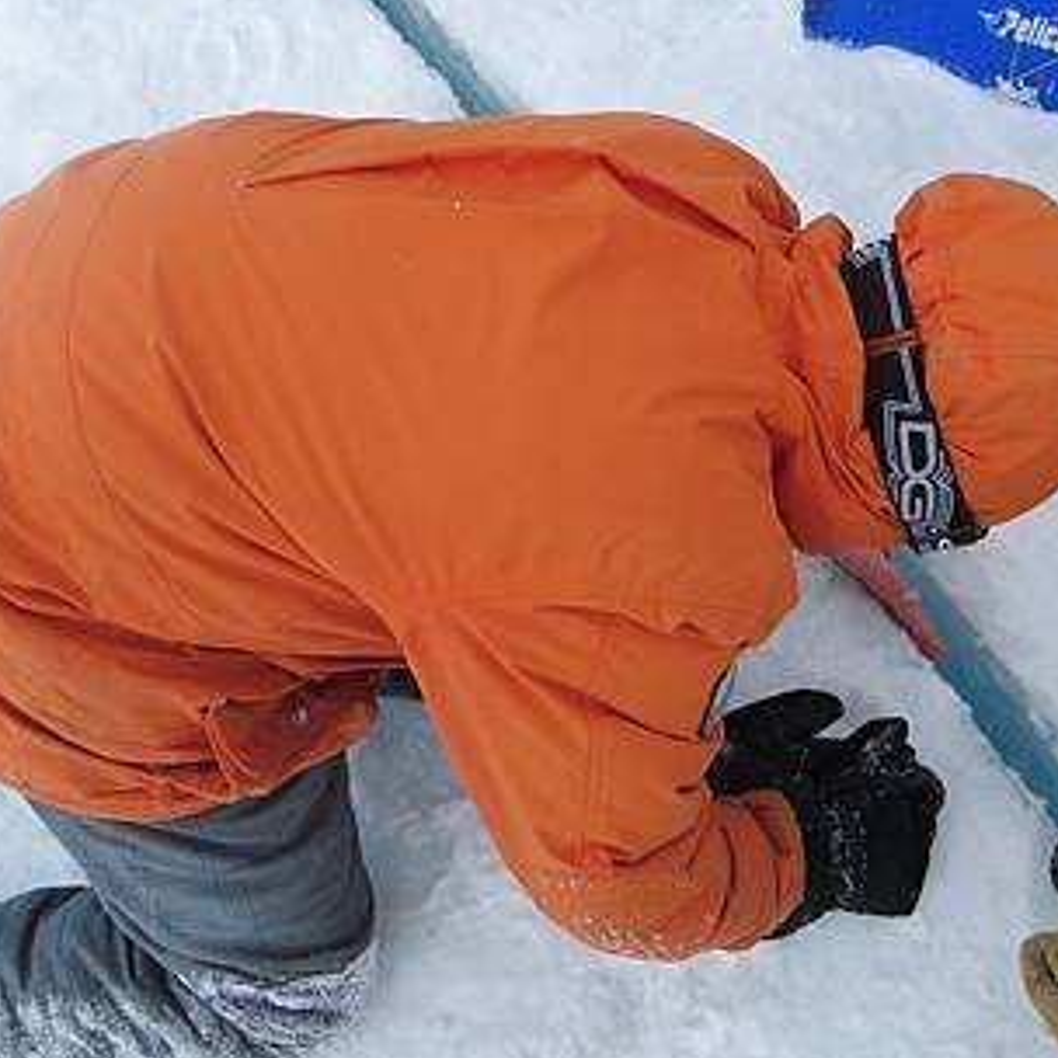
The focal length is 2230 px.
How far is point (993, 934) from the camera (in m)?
1.976
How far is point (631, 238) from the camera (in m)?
1.531
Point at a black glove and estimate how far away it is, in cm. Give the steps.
Position in the image: (840, 802)
Endpoints: (756, 704), (917, 906)
Apparent size = √((917 − 756)² + (906 − 704)²) = 258 px
Real size ≈ 22.6 cm
Distance = focal length × real size / apparent size = 2230 × 22.6 / 258 = 195.3 cm
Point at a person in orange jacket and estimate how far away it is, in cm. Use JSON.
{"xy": [374, 523], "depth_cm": 152.7}
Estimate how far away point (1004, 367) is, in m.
1.532
